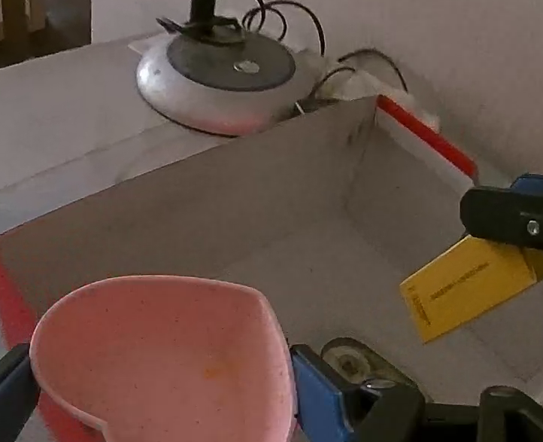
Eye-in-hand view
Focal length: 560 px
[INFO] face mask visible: no
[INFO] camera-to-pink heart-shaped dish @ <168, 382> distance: 13.4 centimeters
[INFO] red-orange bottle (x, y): red-orange bottle not found
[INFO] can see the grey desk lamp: yes
